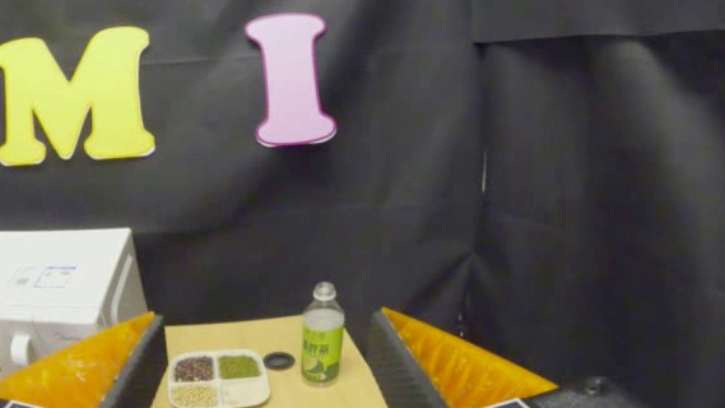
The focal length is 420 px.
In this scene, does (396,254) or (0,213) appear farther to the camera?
(396,254)

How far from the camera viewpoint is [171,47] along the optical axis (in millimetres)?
703

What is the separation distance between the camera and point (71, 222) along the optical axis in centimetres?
69.8

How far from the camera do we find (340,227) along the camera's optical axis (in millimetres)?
905

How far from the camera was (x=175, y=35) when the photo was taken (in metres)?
0.700

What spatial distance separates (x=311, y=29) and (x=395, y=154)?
1.161ft

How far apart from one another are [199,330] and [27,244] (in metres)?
0.363

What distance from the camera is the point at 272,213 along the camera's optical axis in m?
0.845

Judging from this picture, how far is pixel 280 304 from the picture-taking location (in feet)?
2.984

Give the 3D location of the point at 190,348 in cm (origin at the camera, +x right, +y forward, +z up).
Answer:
(-28.6, 64.4, -30.2)

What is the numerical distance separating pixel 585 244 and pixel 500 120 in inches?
14.34

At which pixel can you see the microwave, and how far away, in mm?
(33, 287), 377 mm

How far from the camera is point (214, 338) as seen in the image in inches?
26.87

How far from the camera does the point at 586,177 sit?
698mm

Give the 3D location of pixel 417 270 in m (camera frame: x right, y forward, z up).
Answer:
(0.140, 0.997, -0.186)

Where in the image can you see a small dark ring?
(278, 358)

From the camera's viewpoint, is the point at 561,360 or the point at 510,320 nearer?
the point at 561,360

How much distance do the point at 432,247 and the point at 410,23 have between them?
0.588 meters

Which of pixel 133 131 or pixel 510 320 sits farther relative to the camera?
pixel 510 320
